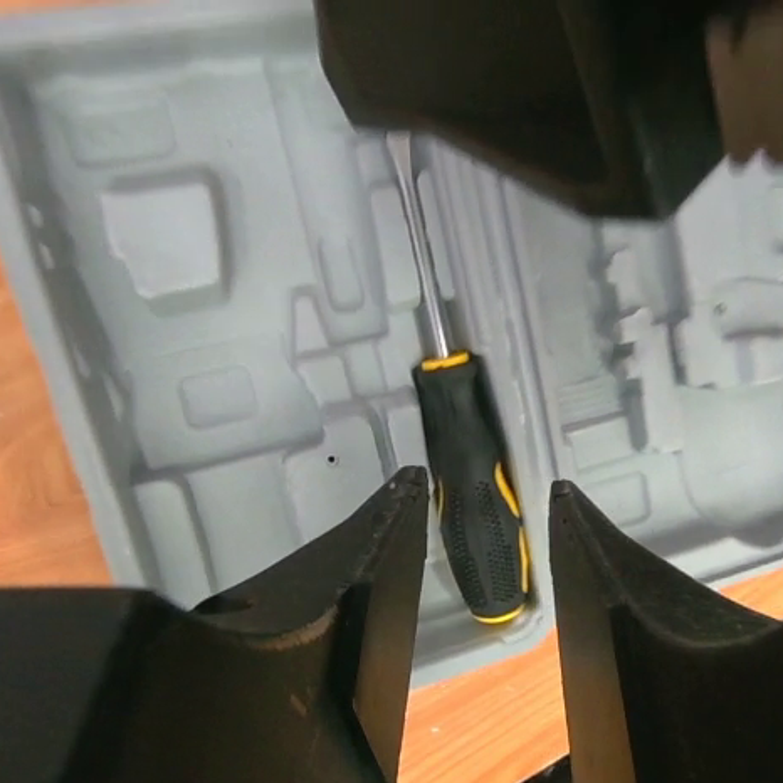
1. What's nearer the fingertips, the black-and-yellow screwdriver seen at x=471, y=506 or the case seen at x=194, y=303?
The black-and-yellow screwdriver.
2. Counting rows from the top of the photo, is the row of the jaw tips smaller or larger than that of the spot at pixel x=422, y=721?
Smaller.
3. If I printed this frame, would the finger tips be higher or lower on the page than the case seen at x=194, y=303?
Lower.
